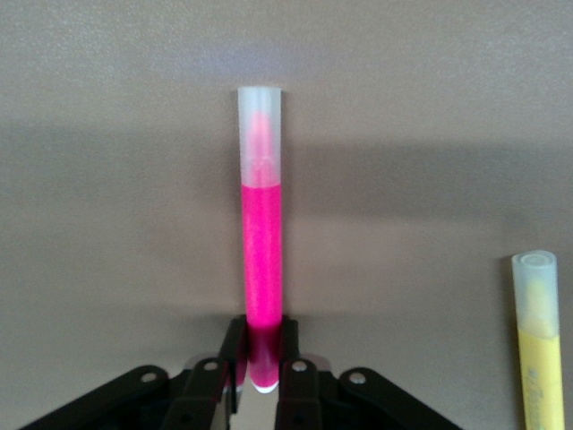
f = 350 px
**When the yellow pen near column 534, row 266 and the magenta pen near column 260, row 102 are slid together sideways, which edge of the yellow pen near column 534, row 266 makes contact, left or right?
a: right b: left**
b

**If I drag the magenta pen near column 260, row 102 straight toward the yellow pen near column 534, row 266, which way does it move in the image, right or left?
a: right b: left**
a

